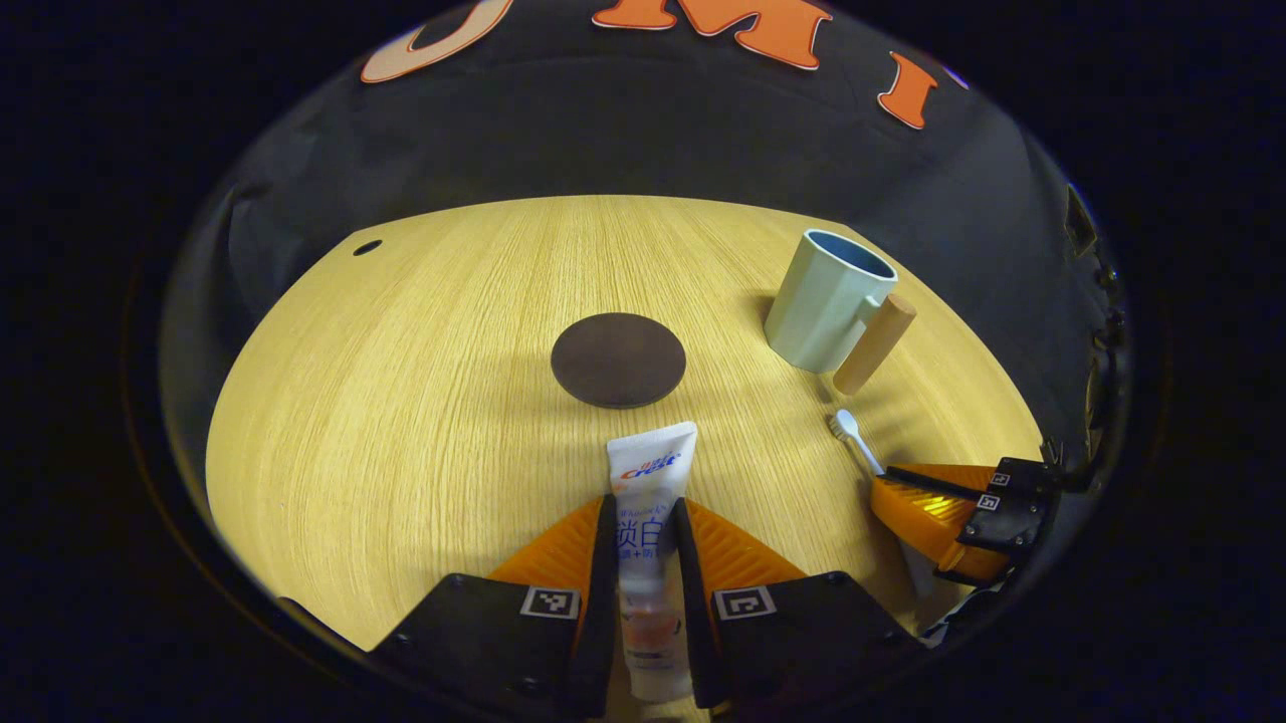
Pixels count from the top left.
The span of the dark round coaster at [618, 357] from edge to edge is 0.105 m.
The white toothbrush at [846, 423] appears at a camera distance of 0.208 m.
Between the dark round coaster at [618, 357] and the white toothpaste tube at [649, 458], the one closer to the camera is the white toothpaste tube.
